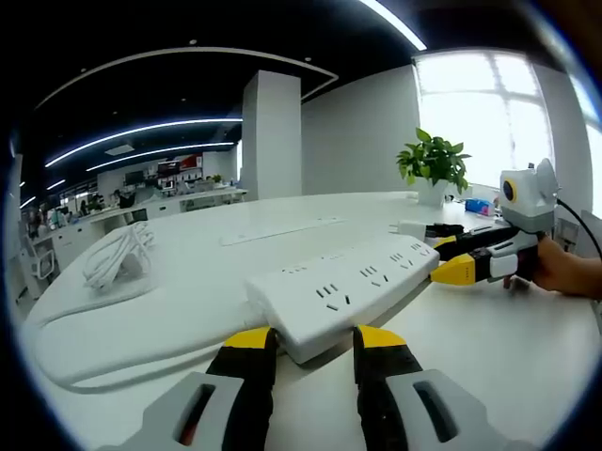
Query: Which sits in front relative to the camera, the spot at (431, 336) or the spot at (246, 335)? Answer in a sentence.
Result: Checking the spot at (431, 336) against the spot at (246, 335), the one with less depth is the spot at (246, 335).
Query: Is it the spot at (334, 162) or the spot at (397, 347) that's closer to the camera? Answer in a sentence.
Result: Looking at the spot at (334, 162) and the spot at (397, 347), what sits nearer the lens is the spot at (397, 347).
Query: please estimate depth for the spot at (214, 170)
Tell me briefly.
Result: The depth of the spot at (214, 170) is 4.873 meters.
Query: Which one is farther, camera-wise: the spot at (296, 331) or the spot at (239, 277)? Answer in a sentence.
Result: Between the spot at (296, 331) and the spot at (239, 277), the more distant from the lens is the spot at (239, 277).
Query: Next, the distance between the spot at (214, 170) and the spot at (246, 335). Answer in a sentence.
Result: A string stretched from the spot at (214, 170) to the spot at (246, 335) would measure 5.780 meters.
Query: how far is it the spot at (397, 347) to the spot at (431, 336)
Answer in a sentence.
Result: Measured in 3D, the distance from the spot at (397, 347) to the spot at (431, 336) is 0.061 meters.
